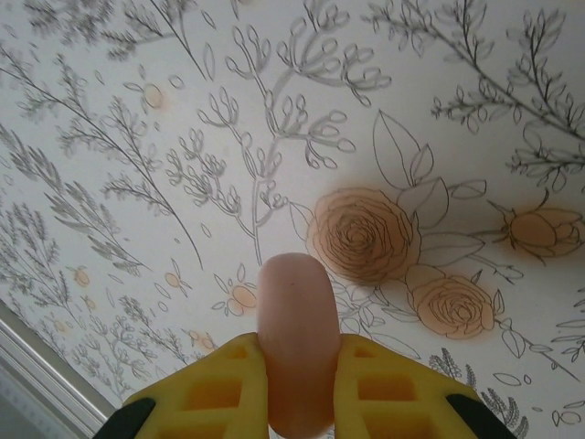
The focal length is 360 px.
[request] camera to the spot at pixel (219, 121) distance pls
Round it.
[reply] 13 centimetres
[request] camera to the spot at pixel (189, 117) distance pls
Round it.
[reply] 14 centimetres
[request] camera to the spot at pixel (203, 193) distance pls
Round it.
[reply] 15 centimetres
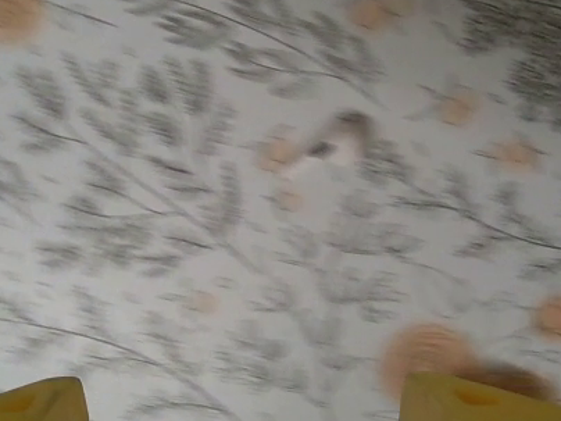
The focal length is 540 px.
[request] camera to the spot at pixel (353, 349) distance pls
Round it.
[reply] 23 centimetres
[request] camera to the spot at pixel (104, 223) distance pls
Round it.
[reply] 21 centimetres
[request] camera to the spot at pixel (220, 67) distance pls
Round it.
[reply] 20 centimetres
